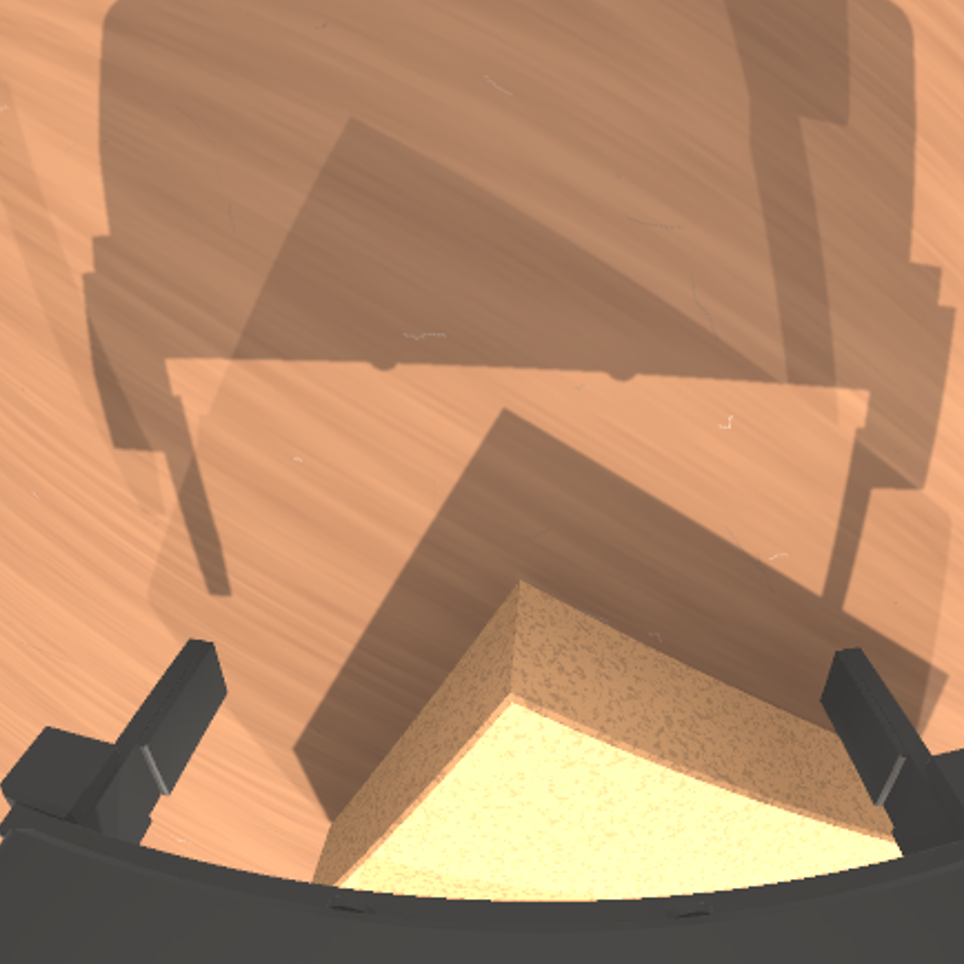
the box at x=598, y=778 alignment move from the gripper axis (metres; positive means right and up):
[+0.01, +0.00]
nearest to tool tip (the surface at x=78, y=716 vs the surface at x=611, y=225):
surface at x=611, y=225
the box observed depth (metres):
0.08
